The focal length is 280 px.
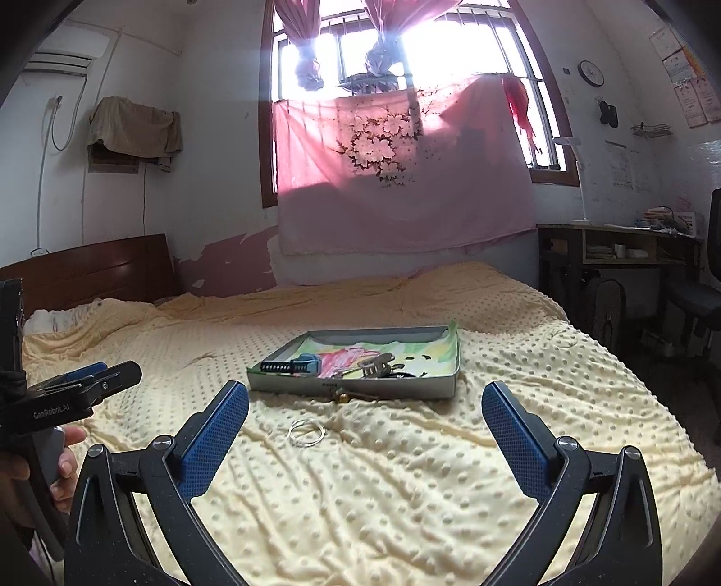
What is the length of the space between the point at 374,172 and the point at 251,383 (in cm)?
117.9

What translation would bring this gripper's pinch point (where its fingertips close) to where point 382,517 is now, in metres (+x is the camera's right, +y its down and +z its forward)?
(0.017, 0.153, 0.064)

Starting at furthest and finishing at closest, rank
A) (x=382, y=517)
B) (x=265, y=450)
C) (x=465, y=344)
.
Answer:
(x=465, y=344)
(x=265, y=450)
(x=382, y=517)

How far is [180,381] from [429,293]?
2.809 feet

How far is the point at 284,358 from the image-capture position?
0.567 meters

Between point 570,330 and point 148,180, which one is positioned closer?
point 570,330

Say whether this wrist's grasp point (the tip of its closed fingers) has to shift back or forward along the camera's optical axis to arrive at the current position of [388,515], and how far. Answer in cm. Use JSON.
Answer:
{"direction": "forward", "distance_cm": 6.5}

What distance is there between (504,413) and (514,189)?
1.359 metres

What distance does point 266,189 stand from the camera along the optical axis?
141.4cm

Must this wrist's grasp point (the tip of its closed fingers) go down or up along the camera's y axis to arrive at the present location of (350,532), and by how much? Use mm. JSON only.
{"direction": "down", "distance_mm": 159}

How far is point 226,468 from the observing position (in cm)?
25.4

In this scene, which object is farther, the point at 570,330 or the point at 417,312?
the point at 417,312

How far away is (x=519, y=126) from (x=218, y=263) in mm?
1965

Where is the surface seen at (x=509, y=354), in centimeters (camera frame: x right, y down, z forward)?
(24.0, 8.2, 40.4)

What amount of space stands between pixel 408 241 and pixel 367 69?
105.5 centimetres

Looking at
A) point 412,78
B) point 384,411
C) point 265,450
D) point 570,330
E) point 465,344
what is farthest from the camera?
point 412,78

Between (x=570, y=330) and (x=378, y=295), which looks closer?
(x=570, y=330)

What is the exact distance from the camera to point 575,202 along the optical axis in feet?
3.480

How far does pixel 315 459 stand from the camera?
27.1cm

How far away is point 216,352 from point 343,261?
2.981 feet

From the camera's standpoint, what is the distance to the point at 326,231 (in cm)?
139.0

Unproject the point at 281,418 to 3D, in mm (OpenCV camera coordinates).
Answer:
(-112, 159, 353)

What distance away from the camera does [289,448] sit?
0.948ft

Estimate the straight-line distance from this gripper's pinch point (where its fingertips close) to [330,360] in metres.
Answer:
0.429

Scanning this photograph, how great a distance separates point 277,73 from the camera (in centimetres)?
124.2

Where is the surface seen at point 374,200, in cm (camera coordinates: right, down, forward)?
(6.0, -51.1, 130.1)

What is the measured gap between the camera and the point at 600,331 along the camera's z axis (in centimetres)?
79.2
